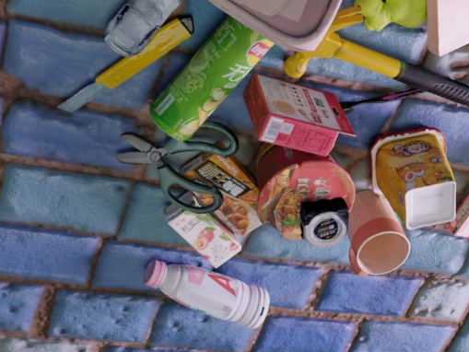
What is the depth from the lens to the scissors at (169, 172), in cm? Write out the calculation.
Edges: (117, 154), (235, 153)
Physical size across the line of sight ≈ 16.4 cm
Size in the image = sqrt((235 - 117)^2 + (154 - 153)^2) = 118 px
Focal length ≈ 850 px
Distance from the camera = focal length * physical size / size in the image = 850 * 16.4 / 118 = 118.1 cm
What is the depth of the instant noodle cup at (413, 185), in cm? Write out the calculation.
Edges: (413, 129), (413, 229)
Physical size across the line of sight ≈ 14.6 cm
Size in the image = 229 - 129 = 100 px
Distance from the camera = focal length * physical size / size in the image = 850 * 14.6 / 100 = 124.1 cm
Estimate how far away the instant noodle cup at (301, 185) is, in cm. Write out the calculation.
Edges: (308, 152), (308, 242)
Physical size across the line of sight ≈ 12.7 cm
Size in the image = 242 - 152 = 90 px
Distance from the camera = focal length * physical size / size in the image = 850 * 12.7 / 90 = 119.9 cm
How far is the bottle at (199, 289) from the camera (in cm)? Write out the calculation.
Edges: (145, 271), (268, 311)
Physical size across the line of sight ≈ 20.2 cm
Size in the image = sqrt((268 - 145)^2 + (311 - 271)^2) = 129 px
Distance from the camera = focal length * physical size / size in the image = 850 * 20.2 / 129 = 133.1 cm
